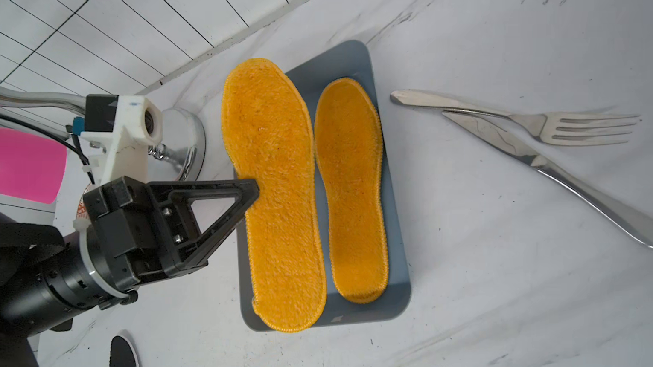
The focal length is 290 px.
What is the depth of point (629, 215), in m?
0.212
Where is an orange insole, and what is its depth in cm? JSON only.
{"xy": [347, 119], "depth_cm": 32.1}
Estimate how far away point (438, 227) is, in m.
0.273
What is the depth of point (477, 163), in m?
0.266
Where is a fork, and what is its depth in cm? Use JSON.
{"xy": [560, 128], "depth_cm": 23.9}
